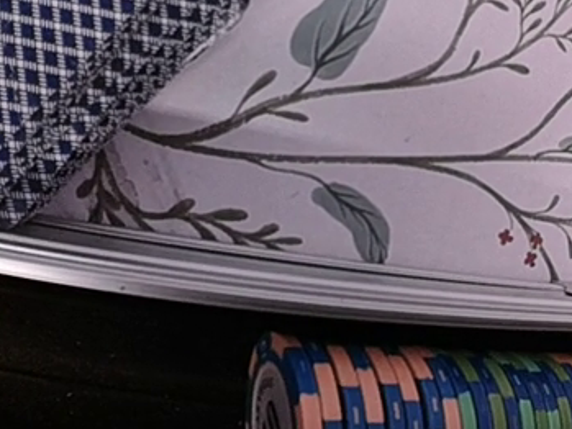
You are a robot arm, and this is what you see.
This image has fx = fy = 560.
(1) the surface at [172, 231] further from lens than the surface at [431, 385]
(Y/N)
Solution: Y
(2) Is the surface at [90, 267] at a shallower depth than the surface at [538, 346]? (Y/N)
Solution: Y
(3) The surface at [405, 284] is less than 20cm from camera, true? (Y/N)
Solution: Y
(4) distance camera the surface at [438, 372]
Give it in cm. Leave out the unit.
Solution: 9.7
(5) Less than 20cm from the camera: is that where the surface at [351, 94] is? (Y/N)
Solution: Y
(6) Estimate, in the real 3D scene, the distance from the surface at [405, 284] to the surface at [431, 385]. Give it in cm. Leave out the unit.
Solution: 2.8
